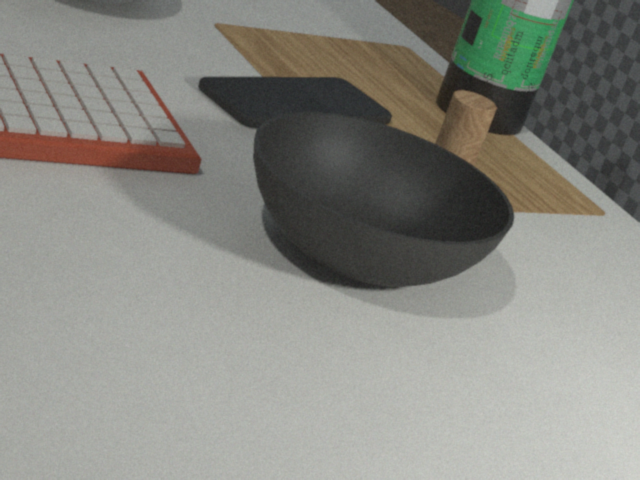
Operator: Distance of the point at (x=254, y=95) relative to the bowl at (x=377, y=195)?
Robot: Roughly 160 millimetres
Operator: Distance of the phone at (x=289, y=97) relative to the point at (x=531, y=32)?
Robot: Roughly 202 millimetres
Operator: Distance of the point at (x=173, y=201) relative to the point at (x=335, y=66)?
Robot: Roughly 344 millimetres
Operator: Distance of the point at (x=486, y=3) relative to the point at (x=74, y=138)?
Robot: Roughly 387 millimetres
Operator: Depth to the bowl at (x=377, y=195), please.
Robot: Roughly 827 millimetres
